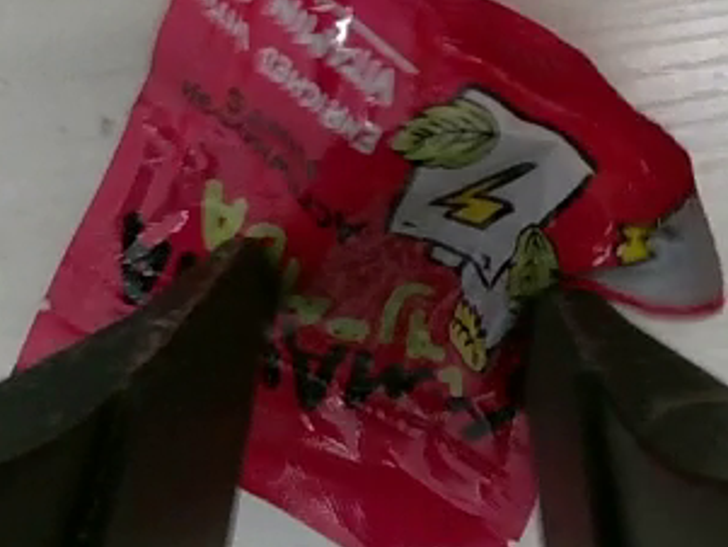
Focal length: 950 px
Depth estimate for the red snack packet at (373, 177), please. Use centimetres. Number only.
12.4
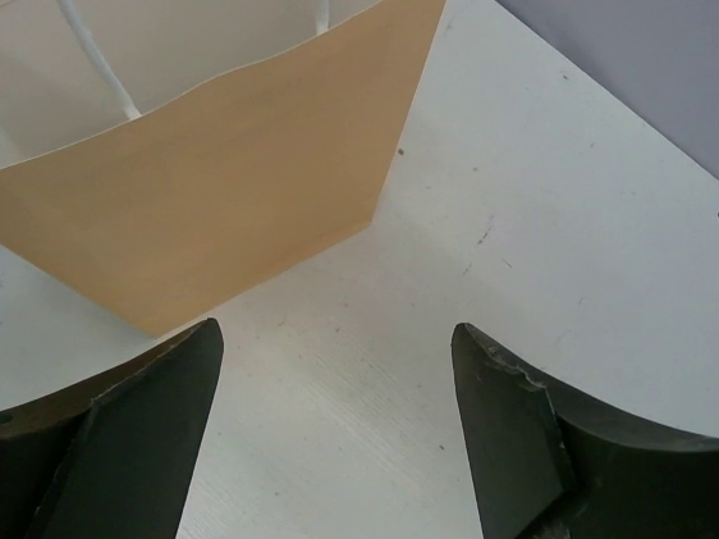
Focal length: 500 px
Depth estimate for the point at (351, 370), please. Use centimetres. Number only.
41.2
